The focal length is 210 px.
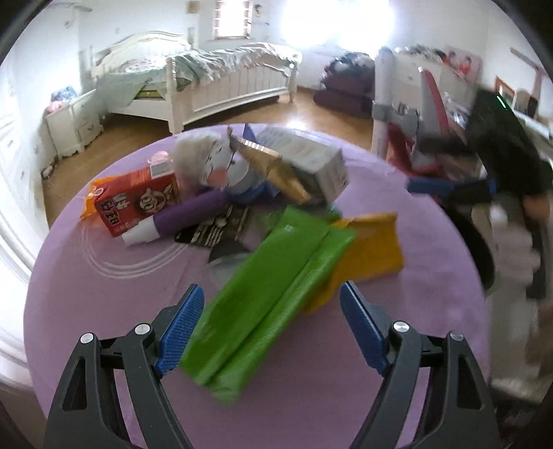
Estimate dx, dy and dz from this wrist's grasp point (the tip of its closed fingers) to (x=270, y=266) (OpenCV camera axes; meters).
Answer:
(0.000, -0.011, 0.015)

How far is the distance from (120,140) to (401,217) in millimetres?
2201

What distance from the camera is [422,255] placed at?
187 millimetres

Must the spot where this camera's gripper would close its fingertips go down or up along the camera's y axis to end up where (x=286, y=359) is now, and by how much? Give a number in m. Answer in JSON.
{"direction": "down", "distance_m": 0.050}

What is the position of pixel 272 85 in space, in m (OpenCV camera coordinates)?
(0.013, -1.604, 1.932)

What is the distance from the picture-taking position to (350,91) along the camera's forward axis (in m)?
2.093

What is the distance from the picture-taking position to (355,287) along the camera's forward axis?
98 mm

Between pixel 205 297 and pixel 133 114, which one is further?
pixel 133 114

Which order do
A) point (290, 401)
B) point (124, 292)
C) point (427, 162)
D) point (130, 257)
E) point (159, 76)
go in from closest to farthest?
point (290, 401), point (124, 292), point (130, 257), point (427, 162), point (159, 76)

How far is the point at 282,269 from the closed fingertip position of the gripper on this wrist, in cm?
1.9

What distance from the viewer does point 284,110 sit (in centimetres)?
209.4

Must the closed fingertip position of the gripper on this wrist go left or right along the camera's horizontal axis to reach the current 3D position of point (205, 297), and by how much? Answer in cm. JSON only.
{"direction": "left", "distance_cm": 4.8}

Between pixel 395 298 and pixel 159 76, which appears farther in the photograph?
pixel 159 76

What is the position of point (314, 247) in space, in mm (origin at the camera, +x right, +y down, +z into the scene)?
(32, 11, 151)

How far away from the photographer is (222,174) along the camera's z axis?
18.8 centimetres

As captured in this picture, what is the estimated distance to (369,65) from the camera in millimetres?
1785

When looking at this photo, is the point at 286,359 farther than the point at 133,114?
No

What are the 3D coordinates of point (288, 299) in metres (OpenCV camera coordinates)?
(0.011, 0.044, 0.132)

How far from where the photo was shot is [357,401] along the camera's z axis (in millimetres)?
101

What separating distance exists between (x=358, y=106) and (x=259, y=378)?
2831 millimetres

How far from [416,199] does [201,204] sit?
11.12 inches

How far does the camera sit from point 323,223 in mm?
161

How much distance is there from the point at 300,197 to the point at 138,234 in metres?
0.149

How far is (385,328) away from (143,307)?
157 mm

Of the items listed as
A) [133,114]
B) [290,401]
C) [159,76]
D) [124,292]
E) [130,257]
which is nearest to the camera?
[290,401]

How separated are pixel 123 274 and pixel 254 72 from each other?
2097mm

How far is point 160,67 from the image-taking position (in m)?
1.093
